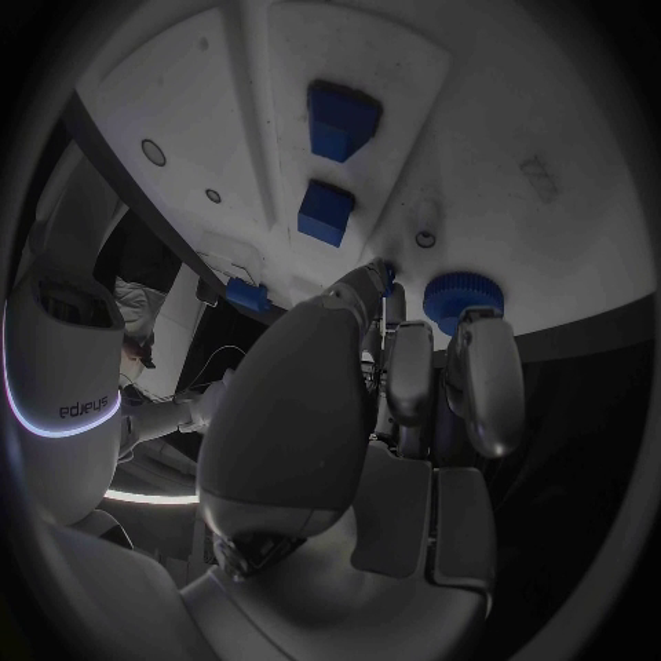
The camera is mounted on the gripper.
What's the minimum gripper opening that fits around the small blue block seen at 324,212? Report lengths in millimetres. 20 millimetres.
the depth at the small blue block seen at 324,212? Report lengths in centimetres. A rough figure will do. 7 centimetres.
